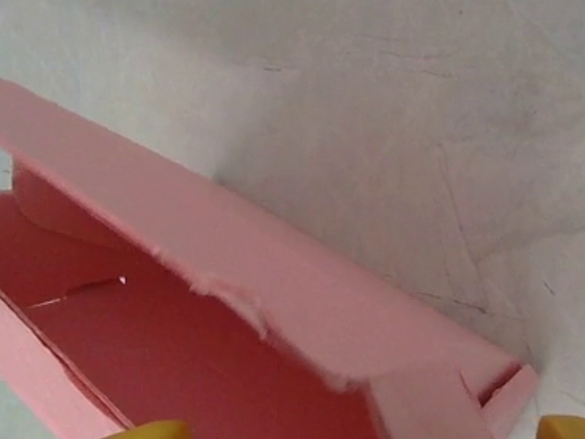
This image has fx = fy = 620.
**Question:** How far back from the lens is pixel (327, 27)? In millimetres, please.
**Answer:** 235 millimeters

**Question:** How far back from the lens is pixel (454, 263)? In millimetres, please.
**Answer:** 207 millimeters

**Question:** How far back from the lens is pixel (537, 374)? In millimetres, please.
**Answer:** 190 millimeters

**Question:** How far back from the lens is pixel (452, 250)? In millimetres, please.
**Answer:** 207 millimeters

**Question:** How far back from the lens is pixel (183, 3)? In millimetres, please.
**Answer:** 281 millimeters

**Question:** How far back from the lens is pixel (297, 89)? In millimetres, please.
**Answer:** 244 millimeters

**Question:** Compute the depth of pixel (0, 413) in camera coordinates. In millimetres, please.
**Answer:** 376 millimeters

**Question:** Next, the distance between pixel (183, 3) and pixel (537, 374). In millimetres, please.
**Answer:** 214 millimeters

